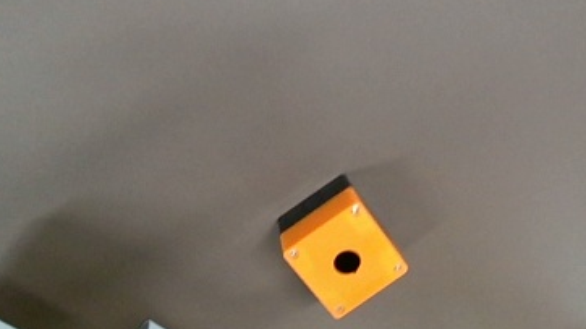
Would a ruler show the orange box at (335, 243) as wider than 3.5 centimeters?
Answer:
Yep
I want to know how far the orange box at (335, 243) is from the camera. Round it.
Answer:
49 centimeters
